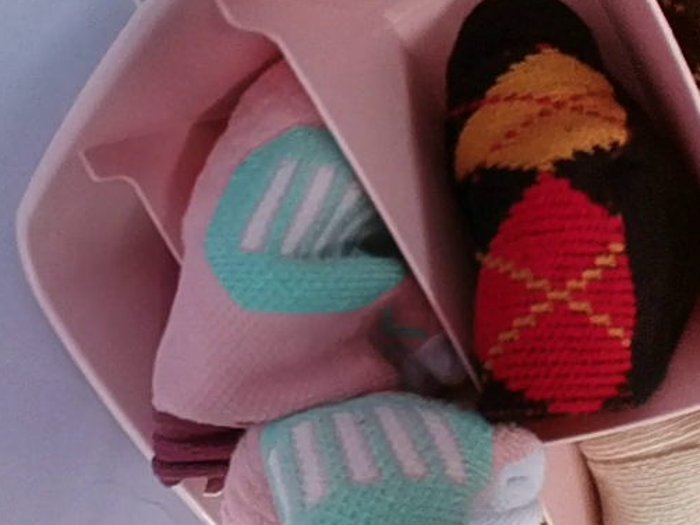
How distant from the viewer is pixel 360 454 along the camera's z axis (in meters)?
0.065

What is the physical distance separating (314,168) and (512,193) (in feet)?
0.117

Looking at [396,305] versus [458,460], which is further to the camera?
[396,305]

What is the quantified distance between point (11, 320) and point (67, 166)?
7.4 cm

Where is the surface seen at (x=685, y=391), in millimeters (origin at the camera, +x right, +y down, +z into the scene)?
(65, 25, 73)

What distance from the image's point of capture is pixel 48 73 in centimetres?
16.6

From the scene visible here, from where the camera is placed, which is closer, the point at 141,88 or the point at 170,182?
the point at 141,88

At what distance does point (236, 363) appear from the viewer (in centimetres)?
8.1

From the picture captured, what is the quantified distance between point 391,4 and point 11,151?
0.151m

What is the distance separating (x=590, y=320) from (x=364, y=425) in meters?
0.039

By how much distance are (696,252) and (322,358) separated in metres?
0.076

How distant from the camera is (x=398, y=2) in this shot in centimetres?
11.2

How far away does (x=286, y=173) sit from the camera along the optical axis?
0.272 feet

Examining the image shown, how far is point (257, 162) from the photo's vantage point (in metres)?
0.085

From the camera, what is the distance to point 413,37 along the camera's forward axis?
11.9 cm

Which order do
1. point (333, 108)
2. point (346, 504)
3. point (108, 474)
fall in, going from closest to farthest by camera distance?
point (346, 504), point (333, 108), point (108, 474)

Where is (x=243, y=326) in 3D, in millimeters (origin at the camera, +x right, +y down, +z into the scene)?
(-19, 11, 81)

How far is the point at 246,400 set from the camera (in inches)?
3.14

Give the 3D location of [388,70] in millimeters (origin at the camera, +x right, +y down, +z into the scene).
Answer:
(9, -45, 104)

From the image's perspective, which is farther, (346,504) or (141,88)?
(141,88)

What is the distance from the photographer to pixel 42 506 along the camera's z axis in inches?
4.98

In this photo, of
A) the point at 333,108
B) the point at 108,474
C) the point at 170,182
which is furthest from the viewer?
the point at 108,474
